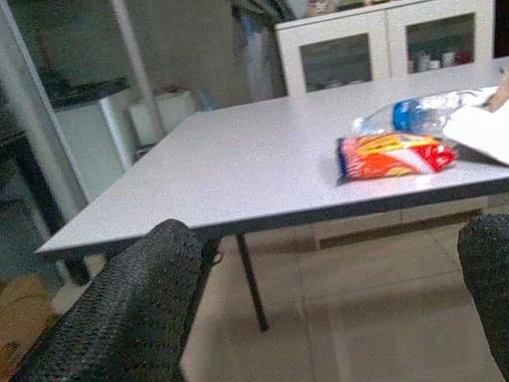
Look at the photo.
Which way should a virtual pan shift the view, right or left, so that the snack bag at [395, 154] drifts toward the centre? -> right
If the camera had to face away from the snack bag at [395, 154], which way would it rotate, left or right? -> left
